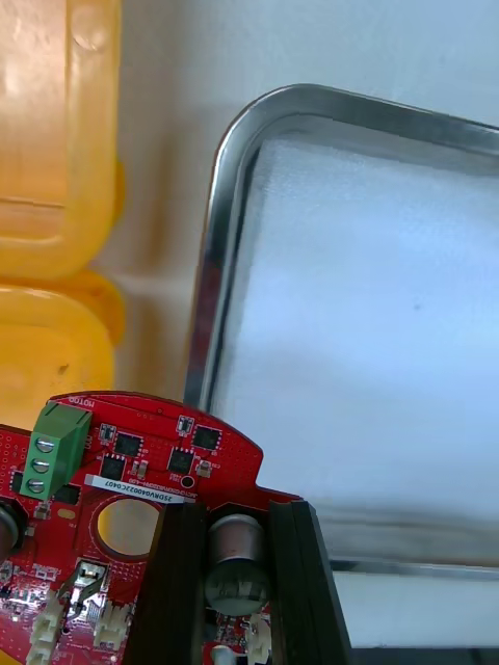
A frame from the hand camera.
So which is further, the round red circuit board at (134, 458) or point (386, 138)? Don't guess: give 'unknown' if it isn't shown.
Point (386, 138), it's more distant.
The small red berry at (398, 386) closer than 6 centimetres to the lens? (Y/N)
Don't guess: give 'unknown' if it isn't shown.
unknown
